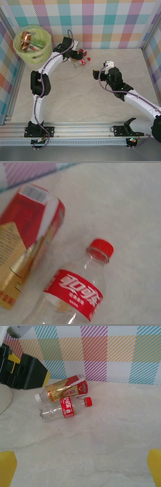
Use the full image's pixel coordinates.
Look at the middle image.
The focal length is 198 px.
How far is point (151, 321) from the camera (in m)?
0.253
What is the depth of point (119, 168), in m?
0.330
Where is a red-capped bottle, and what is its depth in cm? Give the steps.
Position in the image: (64, 316)
Opposite edges: (44, 287), (91, 319)
Size in pixels = √((91 - 44)² + (319 - 287)²) = 57 px
Real size ≈ 5.8 cm
Distance from the camera = focal length · real size / size in pixels = 198 · 5.8 / 57 = 20.1 cm
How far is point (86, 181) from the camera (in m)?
0.317
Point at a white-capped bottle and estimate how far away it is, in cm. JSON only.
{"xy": [12, 271], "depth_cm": 19.9}
